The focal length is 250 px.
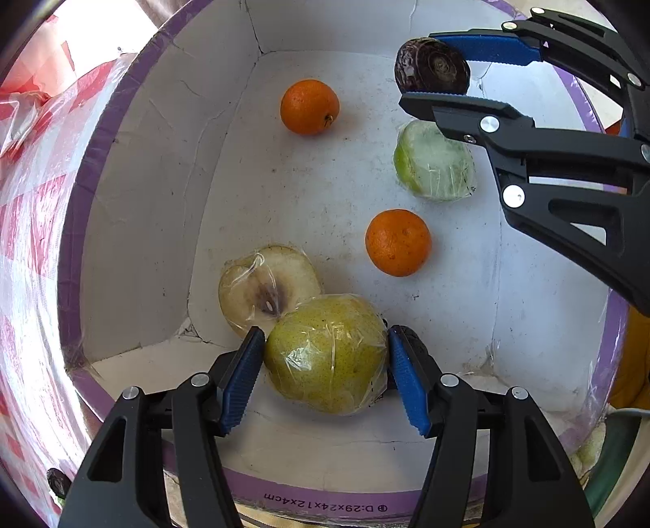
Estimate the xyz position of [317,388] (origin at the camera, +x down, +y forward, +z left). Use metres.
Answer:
(0.049, 0.095, 0.004)

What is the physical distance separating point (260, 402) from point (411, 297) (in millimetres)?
118

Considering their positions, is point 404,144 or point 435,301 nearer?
point 404,144

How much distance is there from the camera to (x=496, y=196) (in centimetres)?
16.7

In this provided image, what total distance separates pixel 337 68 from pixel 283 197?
0.145m

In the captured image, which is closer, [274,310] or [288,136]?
[274,310]

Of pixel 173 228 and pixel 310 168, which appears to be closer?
pixel 173 228

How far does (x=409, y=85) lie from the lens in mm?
83

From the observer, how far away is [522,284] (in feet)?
0.448

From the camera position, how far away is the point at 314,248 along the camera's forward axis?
17.1 centimetres

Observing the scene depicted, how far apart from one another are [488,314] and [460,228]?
0.070 metres

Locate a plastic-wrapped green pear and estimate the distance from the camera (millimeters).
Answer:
(325, 353), 96 millimeters

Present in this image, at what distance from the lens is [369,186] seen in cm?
17.2

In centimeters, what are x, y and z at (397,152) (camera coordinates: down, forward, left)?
(-7.5, 14.4, -4.6)

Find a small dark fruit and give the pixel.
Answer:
(57, 481)

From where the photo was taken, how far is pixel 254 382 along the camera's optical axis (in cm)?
9.7

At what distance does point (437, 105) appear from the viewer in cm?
7.8

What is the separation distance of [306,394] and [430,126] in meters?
0.170

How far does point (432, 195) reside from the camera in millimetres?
142
